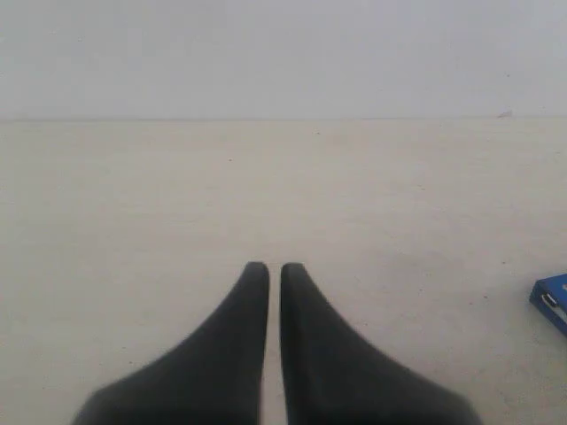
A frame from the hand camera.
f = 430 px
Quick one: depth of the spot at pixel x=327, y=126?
approximately 642mm
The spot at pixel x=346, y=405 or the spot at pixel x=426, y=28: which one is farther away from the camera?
the spot at pixel x=426, y=28
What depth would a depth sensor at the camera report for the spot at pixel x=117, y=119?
approximately 643mm
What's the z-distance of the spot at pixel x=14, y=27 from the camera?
approximately 560mm
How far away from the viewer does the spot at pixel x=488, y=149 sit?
approximately 580mm
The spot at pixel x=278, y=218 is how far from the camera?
approximately 454mm
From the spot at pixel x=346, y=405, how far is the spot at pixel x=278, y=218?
approximately 402mm
